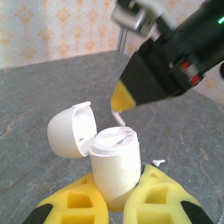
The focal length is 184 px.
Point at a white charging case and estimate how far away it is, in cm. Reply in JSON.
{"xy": [116, 161], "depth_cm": 6.7}
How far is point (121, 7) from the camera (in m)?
0.195
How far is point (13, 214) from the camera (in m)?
0.275
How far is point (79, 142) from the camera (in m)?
0.074
